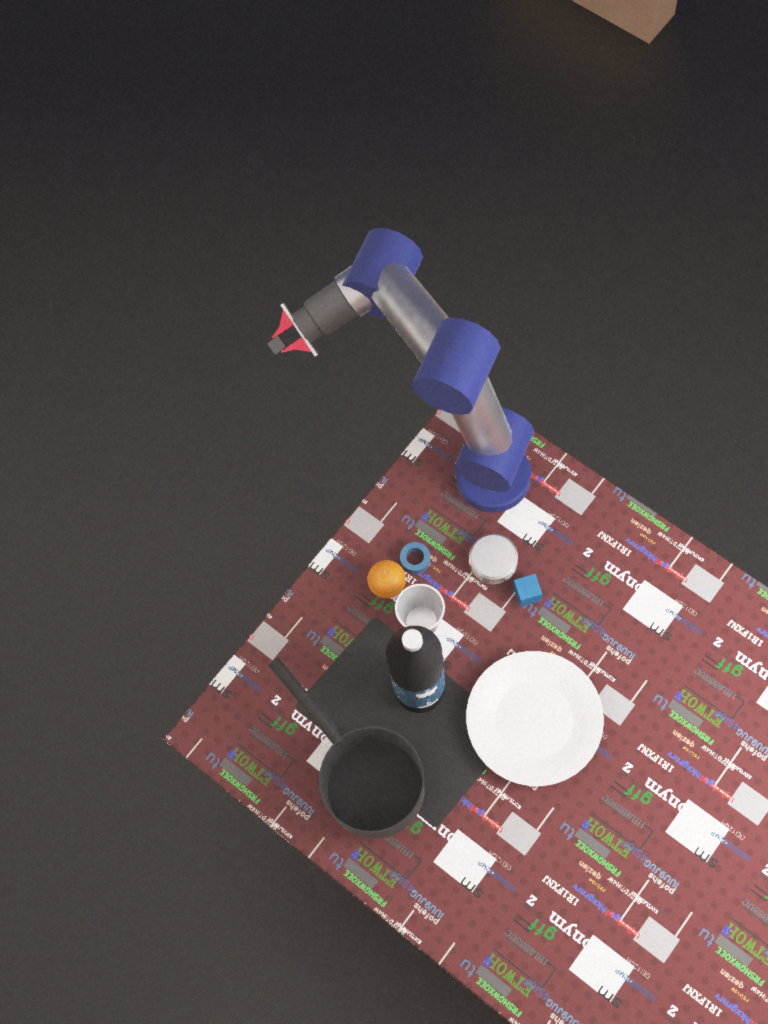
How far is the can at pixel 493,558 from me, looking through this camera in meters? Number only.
2.35
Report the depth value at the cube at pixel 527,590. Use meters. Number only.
2.32
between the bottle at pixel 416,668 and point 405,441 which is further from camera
point 405,441
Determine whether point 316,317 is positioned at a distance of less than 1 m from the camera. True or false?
False.
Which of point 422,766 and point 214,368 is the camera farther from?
point 214,368
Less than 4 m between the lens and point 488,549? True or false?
True.
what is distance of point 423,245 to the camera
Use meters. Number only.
3.53
